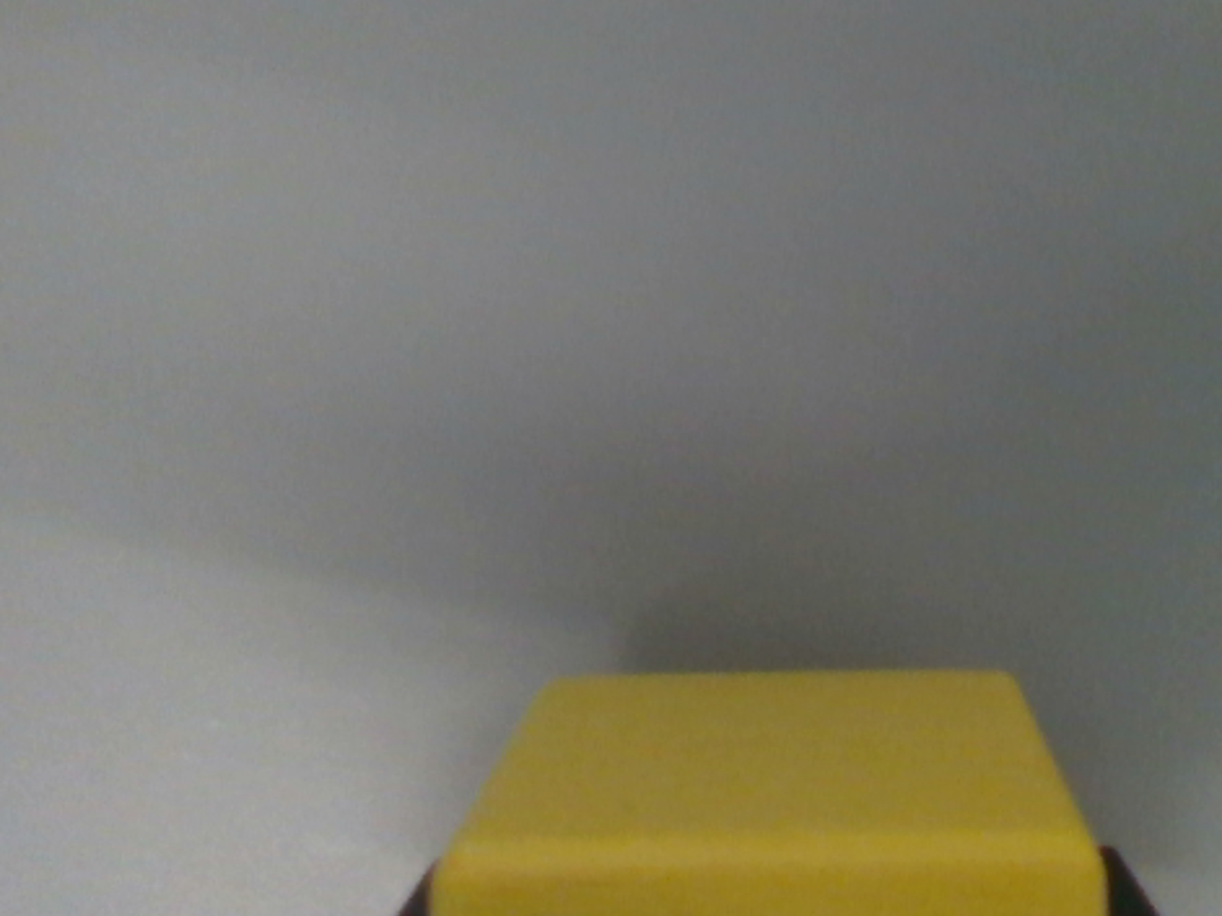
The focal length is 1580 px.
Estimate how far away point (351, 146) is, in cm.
15.1
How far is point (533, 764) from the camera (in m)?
0.121
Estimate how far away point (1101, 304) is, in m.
0.151
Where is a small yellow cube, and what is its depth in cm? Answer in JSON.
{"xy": [779, 821], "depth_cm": 10.9}
